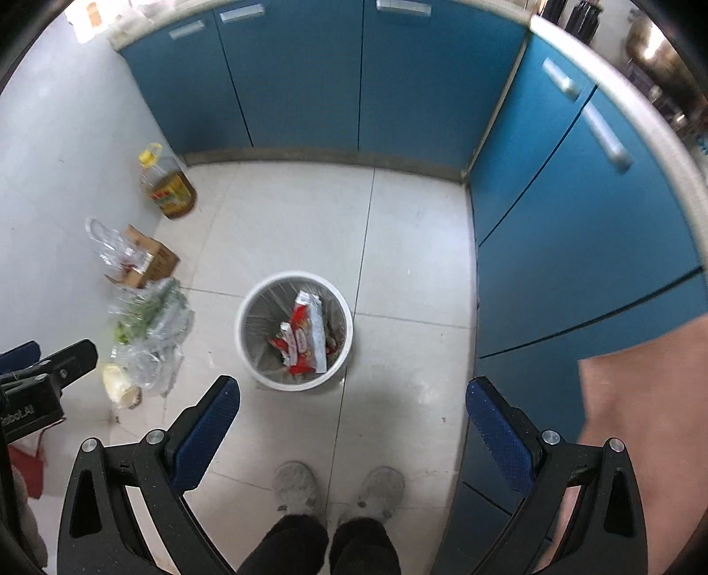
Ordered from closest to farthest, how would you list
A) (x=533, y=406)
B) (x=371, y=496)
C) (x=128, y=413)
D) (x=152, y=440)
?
(x=152, y=440), (x=533, y=406), (x=371, y=496), (x=128, y=413)

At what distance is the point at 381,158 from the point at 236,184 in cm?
60.2

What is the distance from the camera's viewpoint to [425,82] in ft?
1.899

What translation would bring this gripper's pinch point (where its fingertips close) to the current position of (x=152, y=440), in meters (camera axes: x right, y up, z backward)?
(-0.068, -0.010, 0.065)

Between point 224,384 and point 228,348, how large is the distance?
790 millimetres

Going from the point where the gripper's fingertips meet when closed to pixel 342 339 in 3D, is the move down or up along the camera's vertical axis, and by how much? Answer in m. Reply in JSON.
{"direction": "down", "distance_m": 0.048}

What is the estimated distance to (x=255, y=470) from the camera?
2.257 feet

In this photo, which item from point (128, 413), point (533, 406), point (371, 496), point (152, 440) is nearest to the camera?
point (152, 440)

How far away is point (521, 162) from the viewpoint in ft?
1.654

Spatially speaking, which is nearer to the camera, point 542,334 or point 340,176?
point 542,334

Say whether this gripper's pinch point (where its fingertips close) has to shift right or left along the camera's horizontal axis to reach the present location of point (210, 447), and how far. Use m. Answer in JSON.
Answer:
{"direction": "left", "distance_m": 0.054}

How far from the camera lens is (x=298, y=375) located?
0.635 m

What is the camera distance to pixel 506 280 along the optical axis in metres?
0.585

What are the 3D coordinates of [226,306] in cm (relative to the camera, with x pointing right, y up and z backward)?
(-41.7, -1.8, -84.5)

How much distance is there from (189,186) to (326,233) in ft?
2.074

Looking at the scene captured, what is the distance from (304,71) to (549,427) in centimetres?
103.5

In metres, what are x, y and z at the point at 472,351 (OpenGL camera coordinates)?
(0.387, -0.163, -0.805)

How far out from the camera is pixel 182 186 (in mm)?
860

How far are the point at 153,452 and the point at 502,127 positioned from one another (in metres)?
0.918

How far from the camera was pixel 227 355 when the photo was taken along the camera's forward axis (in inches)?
31.36

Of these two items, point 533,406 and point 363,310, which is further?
point 363,310

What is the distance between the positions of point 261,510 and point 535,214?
1.098m

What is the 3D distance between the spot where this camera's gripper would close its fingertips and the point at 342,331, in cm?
47.1

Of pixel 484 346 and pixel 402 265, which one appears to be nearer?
pixel 484 346

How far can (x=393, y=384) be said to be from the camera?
778 mm

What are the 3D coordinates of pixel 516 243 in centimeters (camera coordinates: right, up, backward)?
(38.5, 13.3, -54.6)

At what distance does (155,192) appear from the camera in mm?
787
